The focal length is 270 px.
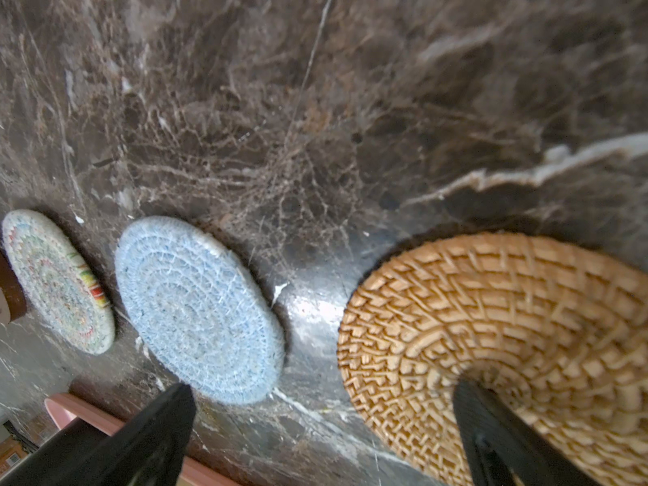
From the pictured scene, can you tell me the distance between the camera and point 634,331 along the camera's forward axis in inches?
2.73

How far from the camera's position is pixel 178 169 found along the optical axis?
11.6 centimetres

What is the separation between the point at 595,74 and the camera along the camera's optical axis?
0.06 m

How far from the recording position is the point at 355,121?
3.19 inches

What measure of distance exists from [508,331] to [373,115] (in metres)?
0.07

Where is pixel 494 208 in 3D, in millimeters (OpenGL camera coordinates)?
(47, 9, -76)

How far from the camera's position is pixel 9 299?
23.7cm

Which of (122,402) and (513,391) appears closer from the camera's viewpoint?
(513,391)

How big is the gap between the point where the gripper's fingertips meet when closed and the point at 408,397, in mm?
33

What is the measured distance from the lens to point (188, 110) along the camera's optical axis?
4.04 inches

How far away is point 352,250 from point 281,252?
31 millimetres

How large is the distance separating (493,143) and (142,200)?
14.6cm

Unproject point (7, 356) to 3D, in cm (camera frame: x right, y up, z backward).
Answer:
(-41.0, -13.7, -35.0)

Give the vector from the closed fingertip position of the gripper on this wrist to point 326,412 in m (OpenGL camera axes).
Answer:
(0.001, -0.029, -0.042)

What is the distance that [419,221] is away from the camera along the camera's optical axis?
3.33 inches

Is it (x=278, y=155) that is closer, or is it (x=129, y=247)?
(x=278, y=155)

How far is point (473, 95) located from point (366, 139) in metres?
0.03

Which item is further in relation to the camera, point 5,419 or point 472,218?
point 5,419

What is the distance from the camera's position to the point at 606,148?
2.45 inches

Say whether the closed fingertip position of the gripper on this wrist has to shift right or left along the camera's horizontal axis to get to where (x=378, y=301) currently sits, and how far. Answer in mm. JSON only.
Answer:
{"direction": "right", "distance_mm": 19}

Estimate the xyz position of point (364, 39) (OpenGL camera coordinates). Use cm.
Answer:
(1.1, 5.1, -7.3)

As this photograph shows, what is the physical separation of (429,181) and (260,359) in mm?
106

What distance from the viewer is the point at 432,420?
0.341ft

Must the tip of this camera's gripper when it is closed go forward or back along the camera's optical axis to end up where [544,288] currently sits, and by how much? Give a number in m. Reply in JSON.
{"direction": "back", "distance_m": 0.022}

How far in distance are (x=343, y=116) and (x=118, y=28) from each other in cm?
9.4

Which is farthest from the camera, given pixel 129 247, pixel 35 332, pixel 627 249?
pixel 35 332

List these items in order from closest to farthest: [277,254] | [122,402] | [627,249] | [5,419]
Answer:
[627,249] → [277,254] → [122,402] → [5,419]
